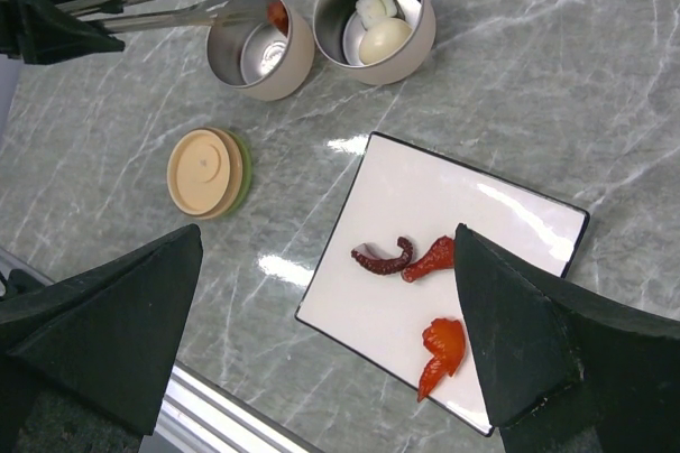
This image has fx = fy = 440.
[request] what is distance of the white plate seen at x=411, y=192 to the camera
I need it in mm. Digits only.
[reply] 439
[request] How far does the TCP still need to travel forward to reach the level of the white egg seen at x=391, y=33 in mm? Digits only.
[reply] 313
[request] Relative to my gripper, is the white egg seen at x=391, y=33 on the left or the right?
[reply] right
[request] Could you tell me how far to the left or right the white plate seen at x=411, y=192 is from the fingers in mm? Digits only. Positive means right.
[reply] 74
